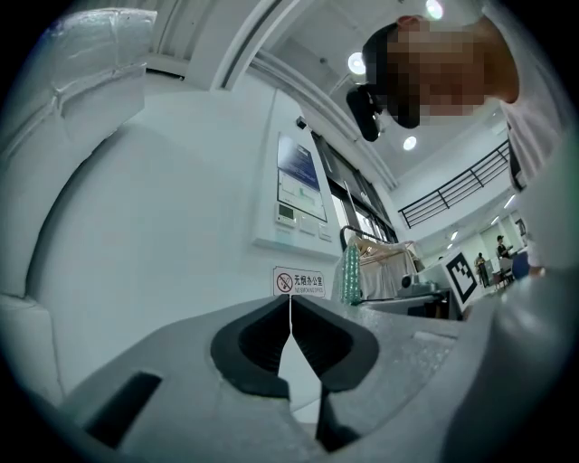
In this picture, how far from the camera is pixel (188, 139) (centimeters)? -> 42
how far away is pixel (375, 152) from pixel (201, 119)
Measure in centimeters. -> 480
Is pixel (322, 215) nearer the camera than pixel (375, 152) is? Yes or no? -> yes
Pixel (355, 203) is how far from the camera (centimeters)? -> 217
